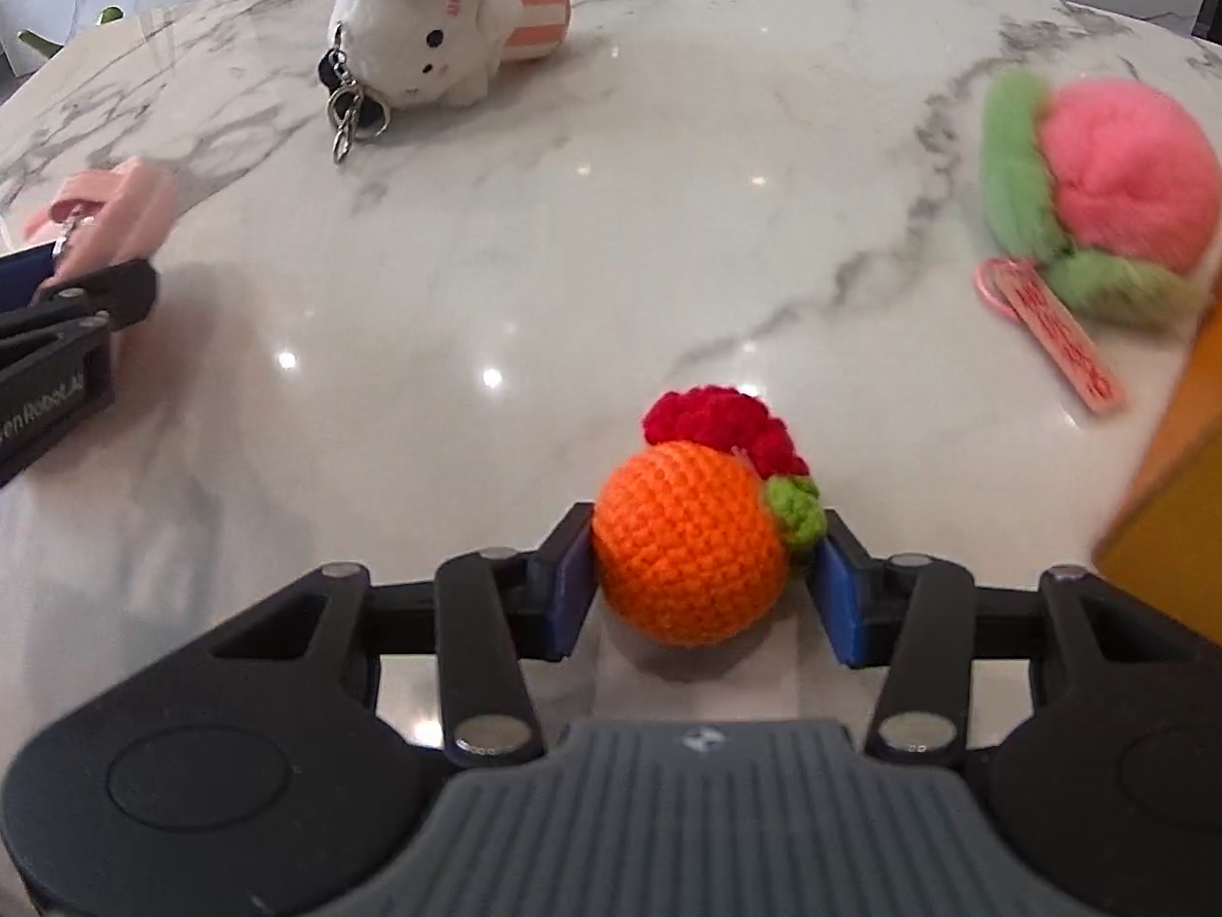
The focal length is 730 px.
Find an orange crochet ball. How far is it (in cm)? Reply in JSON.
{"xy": [684, 532], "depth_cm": 11.0}
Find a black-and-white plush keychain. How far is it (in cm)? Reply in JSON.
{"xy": [427, 18], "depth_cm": 24.3}
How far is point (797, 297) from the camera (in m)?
0.223
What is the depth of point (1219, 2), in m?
1.231
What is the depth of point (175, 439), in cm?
18.4
